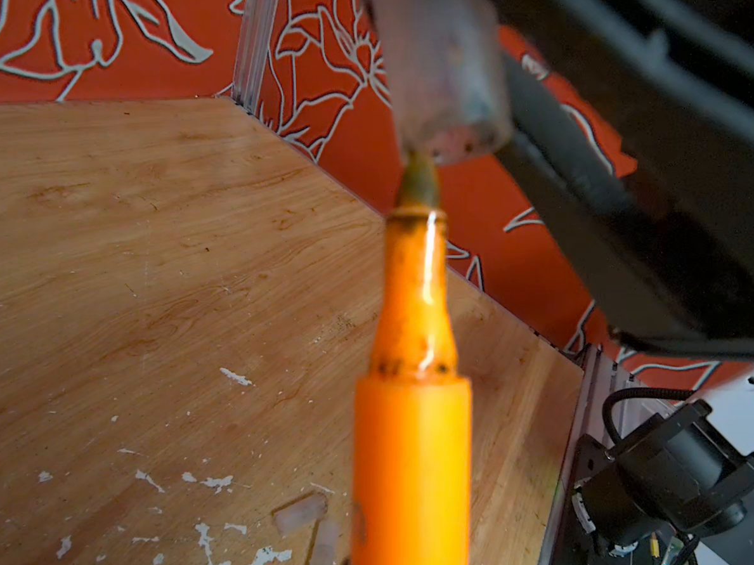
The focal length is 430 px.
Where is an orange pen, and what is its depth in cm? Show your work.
Location: (414, 395)
Endpoints: (355, 440), (470, 443)
Apparent size = √((470 - 355)² + (443 - 440)²) = 115 px
Real size ≈ 1.4 cm
Distance from the camera = focal length · real size / apparent size = 430 · 1.4 / 115 = 5.2 cm
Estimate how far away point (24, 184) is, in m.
0.409
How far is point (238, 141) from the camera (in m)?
0.636
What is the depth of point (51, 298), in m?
0.341
